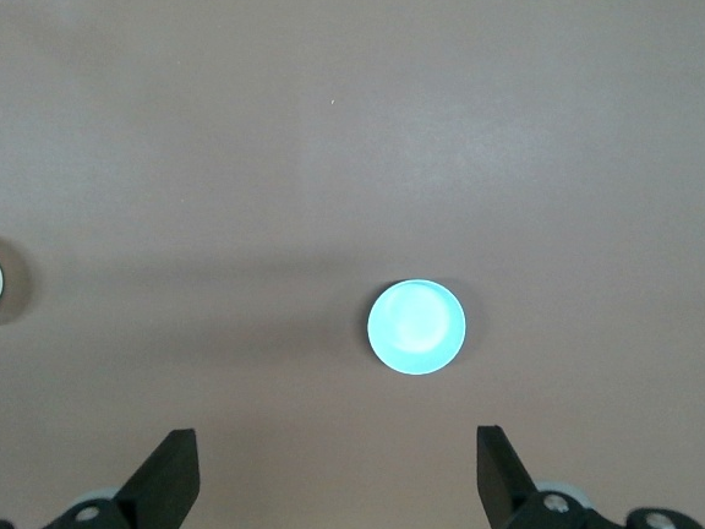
Taking depth into account, what's the distance between point (34,323) and point (684,78) in meters?
Answer:
about 0.885 m
Taking depth into account, what's the distance between point (307,507) and point (39,312) in meters?
Answer:
about 0.451 m
Taking depth into account, what's the distance between point (110,255) and point (371,28) in meters?
Answer:
about 0.437 m
